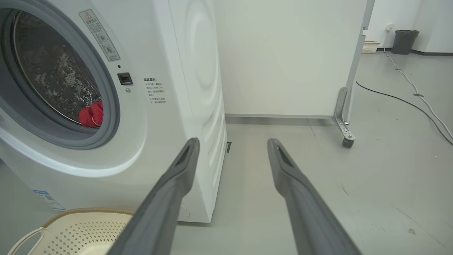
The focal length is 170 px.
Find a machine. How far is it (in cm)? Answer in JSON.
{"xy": [121, 53], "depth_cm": 27.3}
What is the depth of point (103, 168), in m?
0.43
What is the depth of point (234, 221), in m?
0.53
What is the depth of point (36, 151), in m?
0.43
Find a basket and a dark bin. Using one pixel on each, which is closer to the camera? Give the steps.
Basket: at (82, 231), depth ≈ 46.6 cm
Dark bin: at (406, 35), depth ≈ 202.7 cm
Comparison: 46.6 < 202.7
Closer: basket
